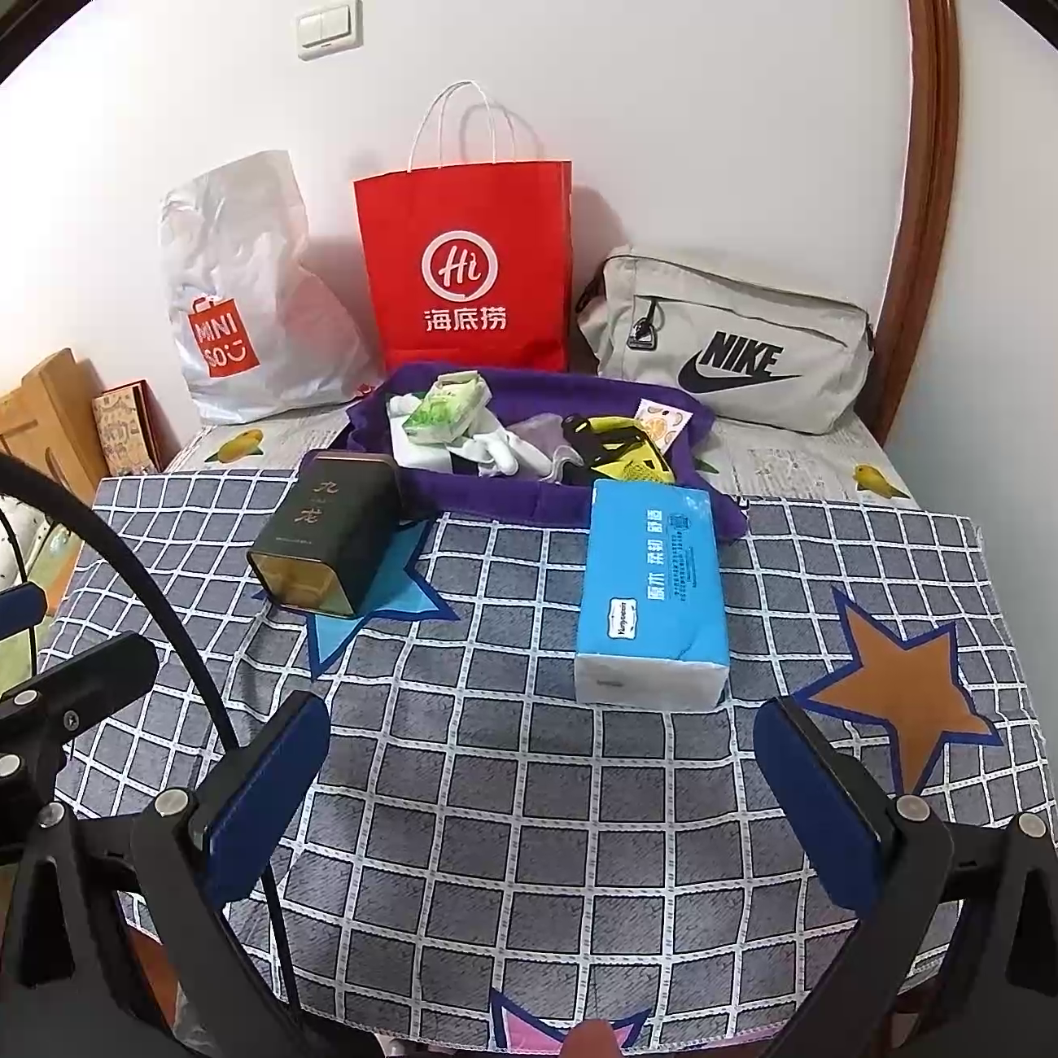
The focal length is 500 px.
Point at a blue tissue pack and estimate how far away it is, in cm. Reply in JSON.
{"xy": [652, 626], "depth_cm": 27.3}
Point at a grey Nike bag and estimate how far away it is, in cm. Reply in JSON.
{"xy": [765, 354], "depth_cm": 48.6}
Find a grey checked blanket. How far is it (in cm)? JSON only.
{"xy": [493, 842], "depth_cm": 24.1}
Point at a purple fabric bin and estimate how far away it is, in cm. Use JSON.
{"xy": [521, 395], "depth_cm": 54.8}
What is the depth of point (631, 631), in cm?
27.2
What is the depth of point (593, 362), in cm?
61.4
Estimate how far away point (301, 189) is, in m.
0.489
